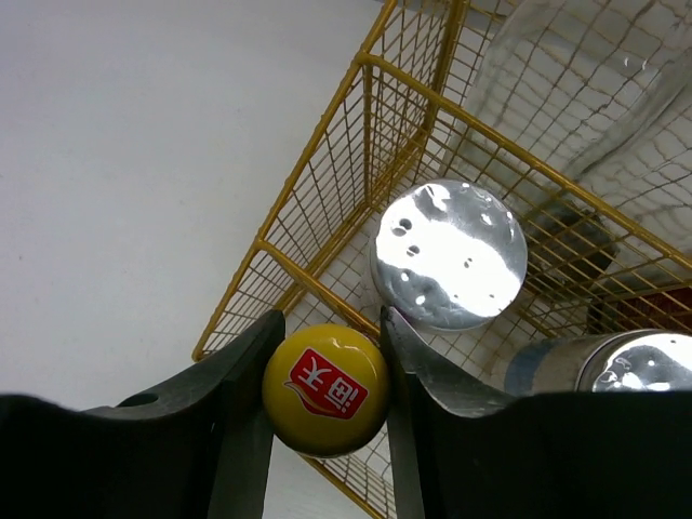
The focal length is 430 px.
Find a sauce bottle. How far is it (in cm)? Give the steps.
Pixel: (327, 388)
Opposite edges: (316, 326), (335, 456)
Size in the image = sqrt((335 - 316)**2 + (456 - 326)**2) = 131 px
True size ~ 3.1 cm
Depth = focal length * true size / size in the image = 430 * 3.1 / 131 = 10.2 cm
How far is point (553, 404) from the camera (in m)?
0.03
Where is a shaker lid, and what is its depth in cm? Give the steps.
Pixel: (448, 253)
Opposite edges: (390, 205), (507, 307)
Size in the image = sqrt((507 - 390)**2 + (307 - 205)**2) = 155 px
True size ~ 5.5 cm
Depth = focal length * true size / size in the image = 430 * 5.5 / 155 = 15.3 cm
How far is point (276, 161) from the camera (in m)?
0.36
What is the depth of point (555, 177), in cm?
14.2
